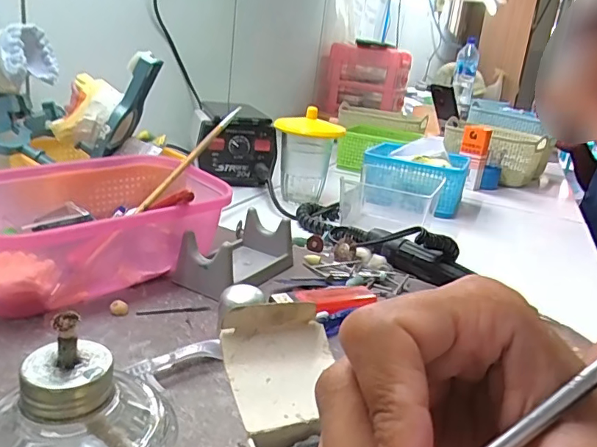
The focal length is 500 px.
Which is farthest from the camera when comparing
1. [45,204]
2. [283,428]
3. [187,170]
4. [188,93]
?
[188,93]

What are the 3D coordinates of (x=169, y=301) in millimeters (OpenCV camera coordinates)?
(-90, 55, 348)

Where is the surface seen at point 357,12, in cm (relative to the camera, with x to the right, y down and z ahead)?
(16.0, -57.0, 134.0)

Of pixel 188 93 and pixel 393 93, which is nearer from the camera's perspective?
pixel 188 93

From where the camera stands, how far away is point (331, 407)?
0.133m

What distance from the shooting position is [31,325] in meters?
0.303

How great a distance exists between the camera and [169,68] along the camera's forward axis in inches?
28.52

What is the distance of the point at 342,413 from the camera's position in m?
0.130

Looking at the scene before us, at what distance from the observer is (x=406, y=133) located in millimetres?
918

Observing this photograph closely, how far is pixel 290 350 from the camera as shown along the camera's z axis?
23.1 centimetres

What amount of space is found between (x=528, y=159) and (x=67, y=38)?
0.752 metres

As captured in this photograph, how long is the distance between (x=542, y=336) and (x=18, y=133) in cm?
47.3

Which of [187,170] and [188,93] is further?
[188,93]

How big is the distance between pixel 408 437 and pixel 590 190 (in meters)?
1.368

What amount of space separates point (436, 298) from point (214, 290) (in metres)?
0.244

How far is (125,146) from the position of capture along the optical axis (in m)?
0.483

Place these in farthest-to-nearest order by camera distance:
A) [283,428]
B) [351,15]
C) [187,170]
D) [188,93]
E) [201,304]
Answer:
[351,15] > [188,93] > [187,170] > [201,304] > [283,428]

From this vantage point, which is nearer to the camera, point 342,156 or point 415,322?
point 415,322

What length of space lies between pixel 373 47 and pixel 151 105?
60.9 cm

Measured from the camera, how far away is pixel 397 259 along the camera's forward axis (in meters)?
0.446

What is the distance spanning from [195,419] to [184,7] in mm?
1012

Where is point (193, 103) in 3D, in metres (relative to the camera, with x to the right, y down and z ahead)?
(-0.163, -0.187, 0.773)

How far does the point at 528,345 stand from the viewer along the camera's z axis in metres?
0.140
